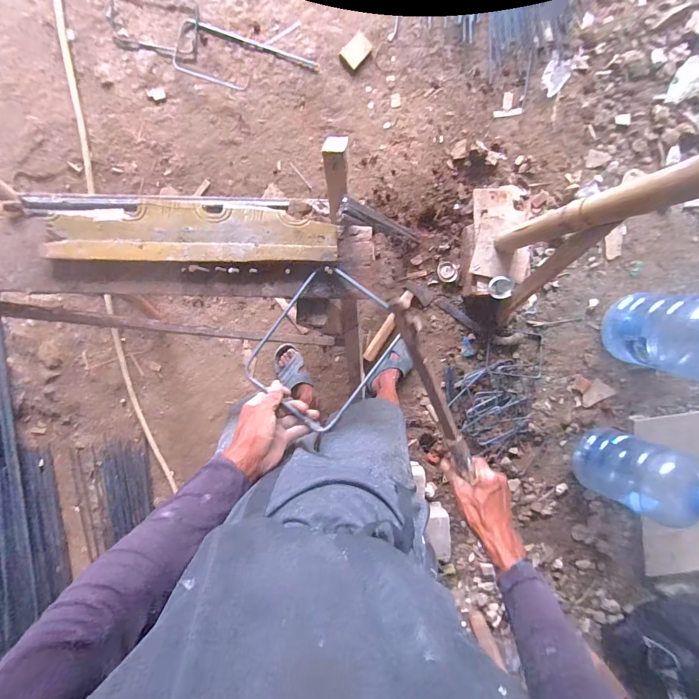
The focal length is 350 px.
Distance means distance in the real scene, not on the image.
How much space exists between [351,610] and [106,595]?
0.772 feet

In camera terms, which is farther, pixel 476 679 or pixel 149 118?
pixel 149 118

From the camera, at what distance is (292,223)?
55.2 cm

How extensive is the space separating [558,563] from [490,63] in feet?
7.432

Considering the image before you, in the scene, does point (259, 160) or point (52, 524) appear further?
point (52, 524)

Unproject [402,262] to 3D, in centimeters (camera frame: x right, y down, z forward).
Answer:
(20.0, -33.0, 135.0)

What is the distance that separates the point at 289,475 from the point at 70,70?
155.8cm

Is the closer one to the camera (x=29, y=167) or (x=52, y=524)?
(x=29, y=167)

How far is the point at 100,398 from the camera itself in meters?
1.467

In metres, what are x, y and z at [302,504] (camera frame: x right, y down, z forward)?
(-0.054, 0.176, 0.404)

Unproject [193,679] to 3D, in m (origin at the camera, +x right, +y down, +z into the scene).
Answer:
(-0.082, 0.174, 0.187)

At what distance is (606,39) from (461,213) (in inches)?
33.62

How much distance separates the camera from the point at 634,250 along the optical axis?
1499 millimetres

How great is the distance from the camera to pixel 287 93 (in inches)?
47.46

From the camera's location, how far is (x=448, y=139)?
4.281 ft

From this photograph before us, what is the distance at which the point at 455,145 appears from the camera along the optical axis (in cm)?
130.6

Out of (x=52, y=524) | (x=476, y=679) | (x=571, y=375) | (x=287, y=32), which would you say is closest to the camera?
(x=476, y=679)

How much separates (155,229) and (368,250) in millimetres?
337

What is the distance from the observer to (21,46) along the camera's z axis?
114.9 cm

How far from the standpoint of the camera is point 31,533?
5.618 ft

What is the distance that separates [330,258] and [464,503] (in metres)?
0.414

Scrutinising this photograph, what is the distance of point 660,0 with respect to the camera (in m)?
1.357

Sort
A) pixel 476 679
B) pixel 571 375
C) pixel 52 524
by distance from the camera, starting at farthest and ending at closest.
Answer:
pixel 52 524 → pixel 571 375 → pixel 476 679
